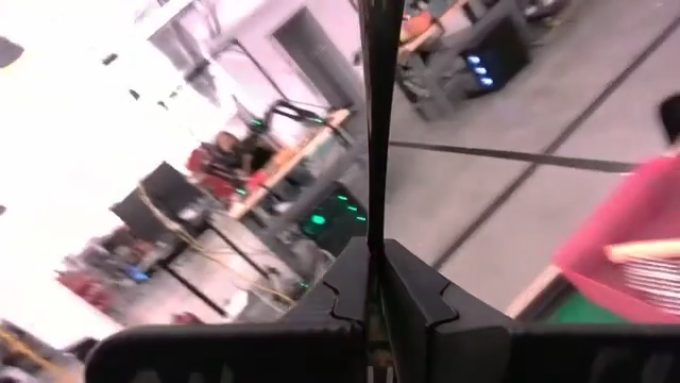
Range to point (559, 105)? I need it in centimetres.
That's 232.1 centimetres.

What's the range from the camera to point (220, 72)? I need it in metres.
3.477 metres from the camera.

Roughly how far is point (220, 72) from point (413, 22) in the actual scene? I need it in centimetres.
I'd say 194.6 centimetres.

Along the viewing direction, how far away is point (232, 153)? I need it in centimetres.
It's 320.0 centimetres away.

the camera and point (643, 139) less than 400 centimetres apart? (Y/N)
Y

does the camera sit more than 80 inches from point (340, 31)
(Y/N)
Y

